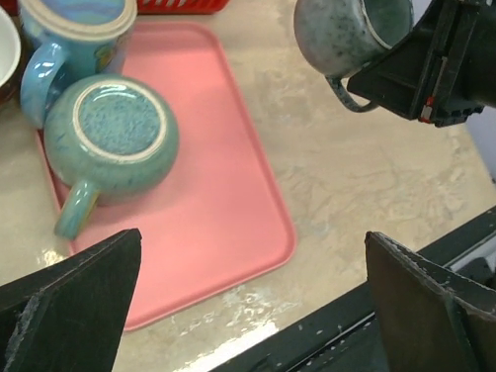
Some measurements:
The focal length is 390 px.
fingertips—the grey mug near (351, 3) distance? I need it in cm.
About 23.5 cm
How far do I shift left or right to line up with the teal mug near (109, 132)? I need it in cm.
Left 11.5 cm
From the fingertips, how far forward (along the gripper axis) is the teal mug near (109, 132)? I need it in cm.
About 14.1 cm
